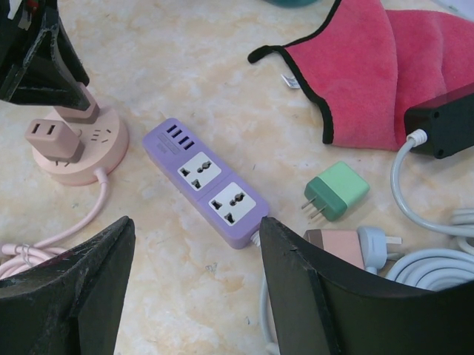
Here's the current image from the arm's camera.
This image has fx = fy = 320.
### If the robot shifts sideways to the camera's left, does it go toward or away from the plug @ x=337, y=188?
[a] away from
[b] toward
a

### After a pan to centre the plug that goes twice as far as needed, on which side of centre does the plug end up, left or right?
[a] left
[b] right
a

